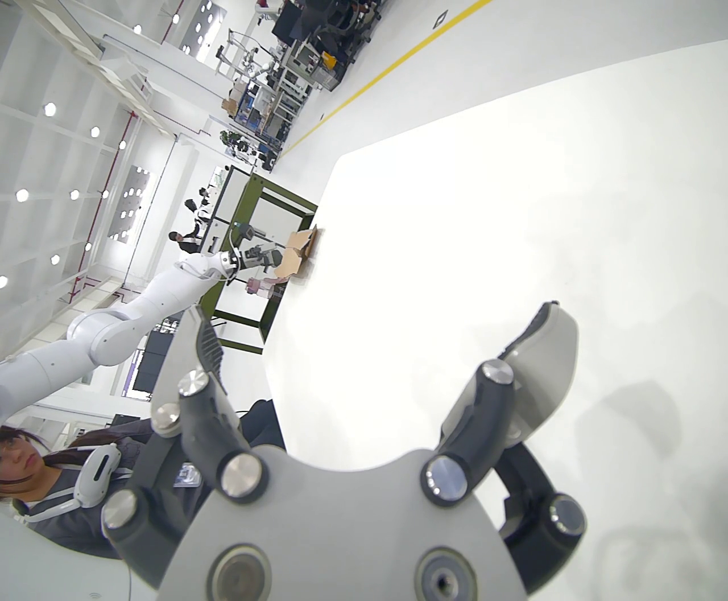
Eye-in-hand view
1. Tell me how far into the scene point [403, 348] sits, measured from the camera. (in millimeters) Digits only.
317
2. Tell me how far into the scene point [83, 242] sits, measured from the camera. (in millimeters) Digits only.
5321
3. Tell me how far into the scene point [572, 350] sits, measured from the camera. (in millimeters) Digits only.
76
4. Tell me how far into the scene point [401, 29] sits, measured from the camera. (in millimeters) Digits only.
2492
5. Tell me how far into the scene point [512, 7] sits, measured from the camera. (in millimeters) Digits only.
1295
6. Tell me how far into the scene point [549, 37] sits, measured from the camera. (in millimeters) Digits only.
1033
